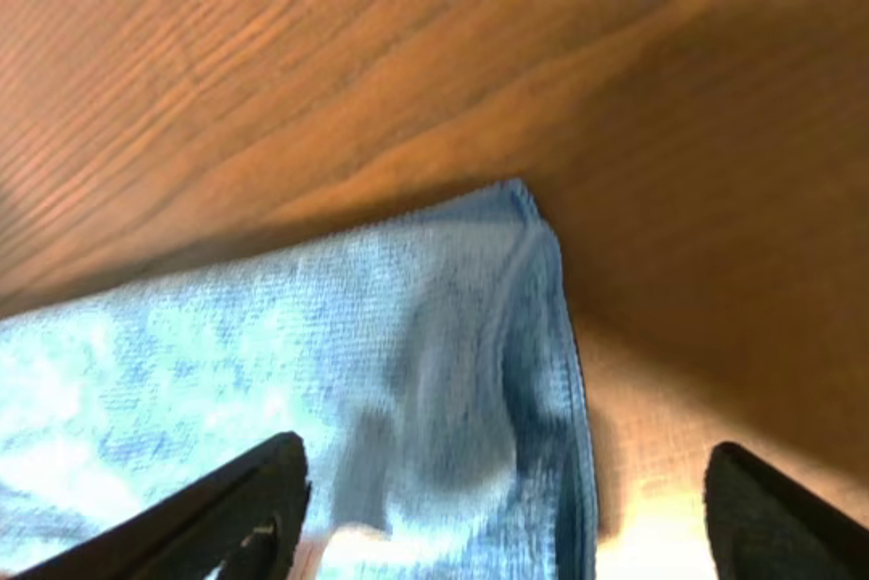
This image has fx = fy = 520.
(1) Left or right of the gripper: the blue cloth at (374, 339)? Return JSON.
Solution: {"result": "left"}
(2) The blue cloth: still ahead of the fingertips after they advance 7 cm in the direction they face? Return JSON.
Solution: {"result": false}
